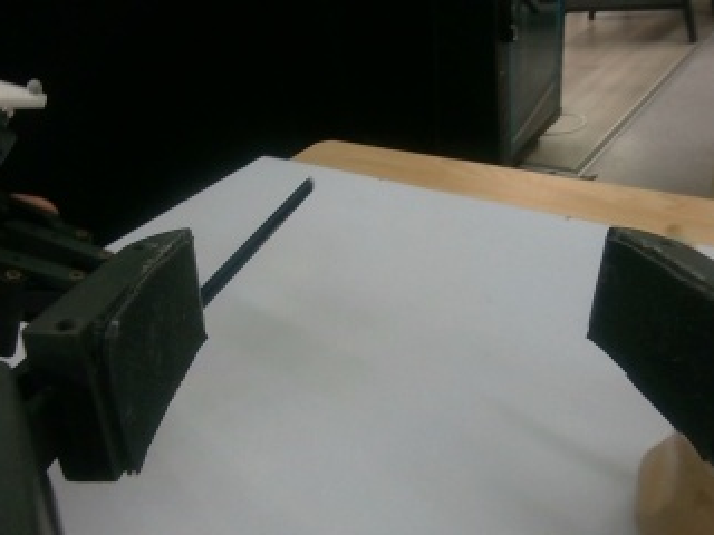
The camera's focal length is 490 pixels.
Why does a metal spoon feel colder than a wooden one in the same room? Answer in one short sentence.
Metal conducts heat away from your hand faster than wood does.

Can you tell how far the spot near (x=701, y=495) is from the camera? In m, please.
0.161

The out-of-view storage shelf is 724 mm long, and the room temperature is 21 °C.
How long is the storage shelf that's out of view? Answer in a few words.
724 mm long

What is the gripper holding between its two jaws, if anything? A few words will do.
Nothing between the jaws

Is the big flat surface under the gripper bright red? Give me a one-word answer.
No

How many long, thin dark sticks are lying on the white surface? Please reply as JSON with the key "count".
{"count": 1}

